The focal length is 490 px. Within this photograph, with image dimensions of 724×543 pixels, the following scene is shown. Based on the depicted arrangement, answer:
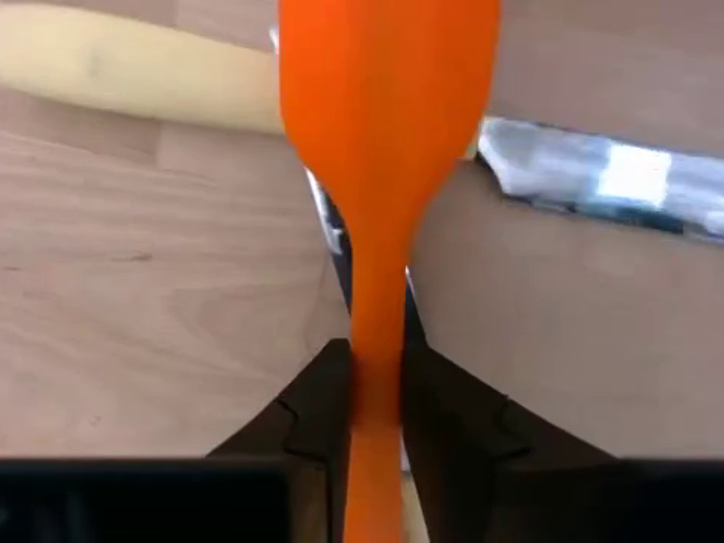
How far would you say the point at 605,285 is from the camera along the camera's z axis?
0.113 m

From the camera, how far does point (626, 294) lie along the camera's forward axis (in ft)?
0.369

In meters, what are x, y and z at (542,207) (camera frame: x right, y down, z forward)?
(0.040, -0.014, 0.111)

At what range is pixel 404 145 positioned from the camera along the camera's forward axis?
0.288 feet

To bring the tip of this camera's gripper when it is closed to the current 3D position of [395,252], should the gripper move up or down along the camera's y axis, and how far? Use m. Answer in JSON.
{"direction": "up", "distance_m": 0.023}

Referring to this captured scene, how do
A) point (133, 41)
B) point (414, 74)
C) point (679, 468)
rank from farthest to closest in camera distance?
point (133, 41)
point (414, 74)
point (679, 468)

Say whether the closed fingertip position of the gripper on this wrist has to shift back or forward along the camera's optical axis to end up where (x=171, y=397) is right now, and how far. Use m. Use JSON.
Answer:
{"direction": "forward", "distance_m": 0.020}

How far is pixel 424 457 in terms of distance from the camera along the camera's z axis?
84 millimetres

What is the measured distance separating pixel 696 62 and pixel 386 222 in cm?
7.2

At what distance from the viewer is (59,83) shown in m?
0.109

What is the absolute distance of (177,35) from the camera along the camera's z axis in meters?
0.106

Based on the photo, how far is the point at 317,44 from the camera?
0.082 meters

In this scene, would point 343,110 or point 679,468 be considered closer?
point 679,468

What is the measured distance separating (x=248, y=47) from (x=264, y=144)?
2.2cm

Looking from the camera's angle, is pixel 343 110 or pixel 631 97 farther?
pixel 631 97

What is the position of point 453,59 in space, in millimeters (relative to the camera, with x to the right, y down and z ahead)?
(16, -37, 86)

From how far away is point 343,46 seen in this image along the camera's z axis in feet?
0.270

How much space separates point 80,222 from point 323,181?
7.6 cm

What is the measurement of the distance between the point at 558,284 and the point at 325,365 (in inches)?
2.33

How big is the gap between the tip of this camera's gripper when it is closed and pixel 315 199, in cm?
3.9

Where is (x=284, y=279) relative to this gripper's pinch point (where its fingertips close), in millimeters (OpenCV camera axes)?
(-21, -17, 11)

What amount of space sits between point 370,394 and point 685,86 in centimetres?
9.0

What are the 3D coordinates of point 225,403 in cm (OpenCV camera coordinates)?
(-3.7, 3.5, 12.8)

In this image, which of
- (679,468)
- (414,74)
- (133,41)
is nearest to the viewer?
(679,468)

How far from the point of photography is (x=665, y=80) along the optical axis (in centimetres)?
10.4

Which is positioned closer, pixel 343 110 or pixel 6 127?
pixel 343 110
